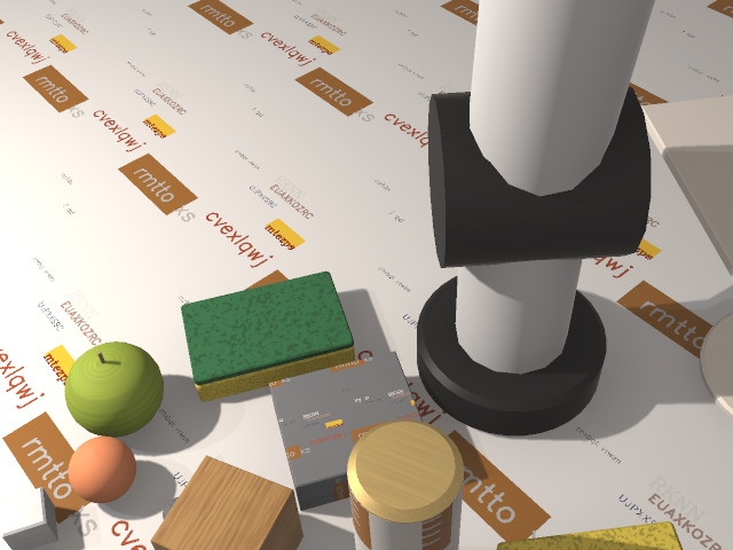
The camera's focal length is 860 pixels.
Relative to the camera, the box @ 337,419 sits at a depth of 53 centimeters.
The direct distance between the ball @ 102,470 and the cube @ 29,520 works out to 5 centimeters.
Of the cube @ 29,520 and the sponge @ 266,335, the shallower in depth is the cube.
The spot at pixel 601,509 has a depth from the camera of 52 centimeters.
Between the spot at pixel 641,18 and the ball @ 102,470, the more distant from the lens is the ball @ 102,470.
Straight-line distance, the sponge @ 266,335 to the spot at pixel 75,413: 13 centimeters.
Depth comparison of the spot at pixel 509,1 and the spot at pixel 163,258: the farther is the spot at pixel 163,258.
